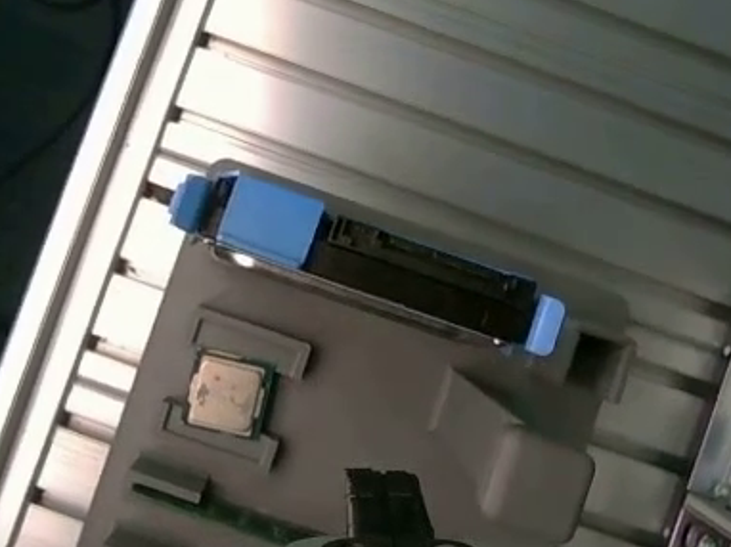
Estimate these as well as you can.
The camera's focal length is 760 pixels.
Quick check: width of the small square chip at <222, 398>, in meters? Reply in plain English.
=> To grasp the small square chip at <222, 398>, the gripper must open about 0.035 m.
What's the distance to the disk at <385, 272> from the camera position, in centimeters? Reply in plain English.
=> From where the picture was taken, the disk at <385, 272> is about 21.9 cm away.
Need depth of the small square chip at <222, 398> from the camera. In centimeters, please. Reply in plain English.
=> The small square chip at <222, 398> sits 35.1 cm from the camera.
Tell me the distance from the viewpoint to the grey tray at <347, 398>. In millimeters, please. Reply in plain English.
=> From the viewpoint of this photo, the grey tray at <347, 398> is 364 mm away.
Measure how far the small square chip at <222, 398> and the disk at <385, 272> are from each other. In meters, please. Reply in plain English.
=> The straight-line distance between the small square chip at <222, 398> and the disk at <385, 272> is 0.162 m.
